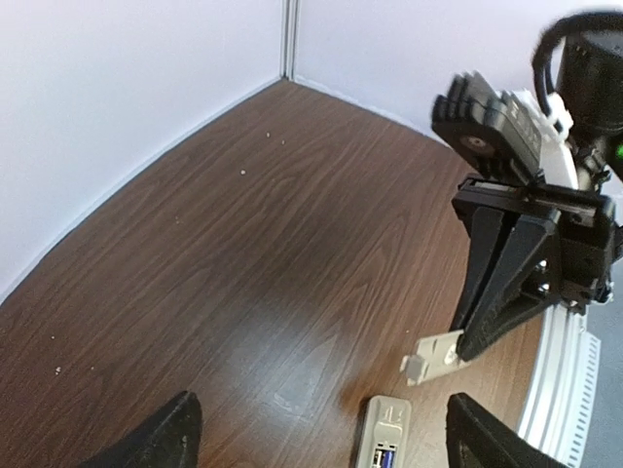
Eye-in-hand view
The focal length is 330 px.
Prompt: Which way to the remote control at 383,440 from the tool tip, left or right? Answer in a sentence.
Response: To bring the tool in line with the remote control at 383,440, nudge it right.

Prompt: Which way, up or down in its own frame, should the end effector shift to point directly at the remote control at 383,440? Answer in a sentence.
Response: To aim directly at the remote control at 383,440, the end effector must shift, in its own frame, down.

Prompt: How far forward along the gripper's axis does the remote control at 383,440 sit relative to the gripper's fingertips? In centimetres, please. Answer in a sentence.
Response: Along where the gripper points, the separation between its tips and the remote control at 383,440 is 12.3 cm.

